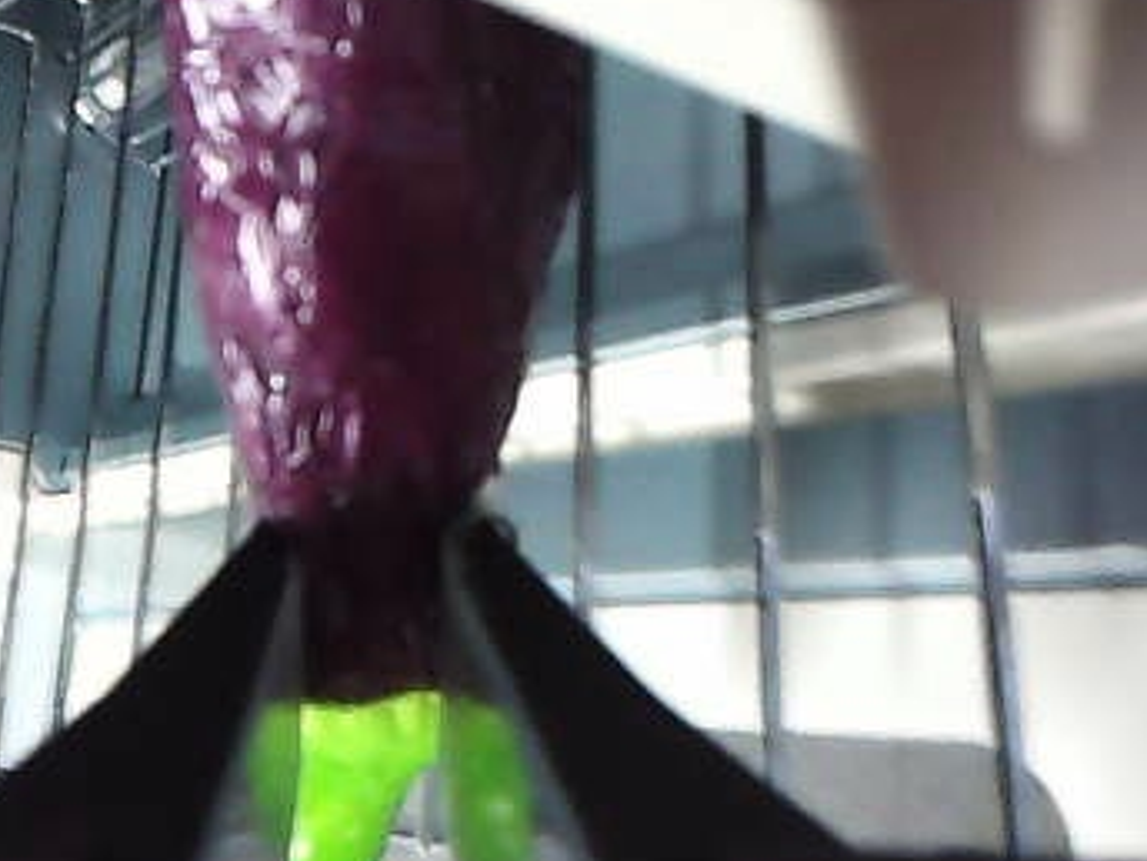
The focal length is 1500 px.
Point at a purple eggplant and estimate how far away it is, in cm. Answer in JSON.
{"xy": [378, 128], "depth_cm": 10.9}
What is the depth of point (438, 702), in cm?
12.4
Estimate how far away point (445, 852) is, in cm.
23.6
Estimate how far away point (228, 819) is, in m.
0.09
